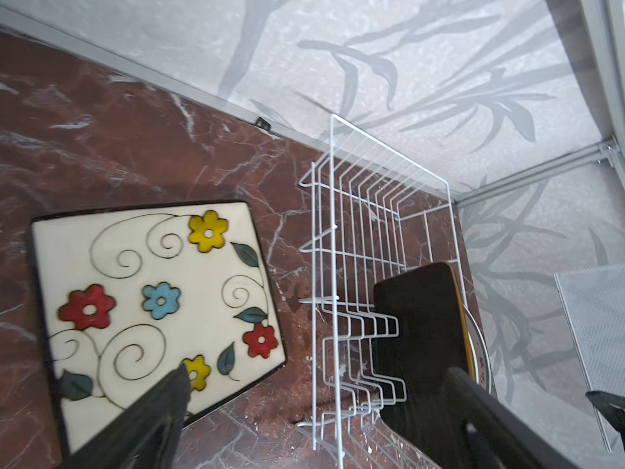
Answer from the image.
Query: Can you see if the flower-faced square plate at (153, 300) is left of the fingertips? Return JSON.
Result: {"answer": true}
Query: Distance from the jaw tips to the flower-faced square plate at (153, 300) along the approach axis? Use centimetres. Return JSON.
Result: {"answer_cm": 15.8}
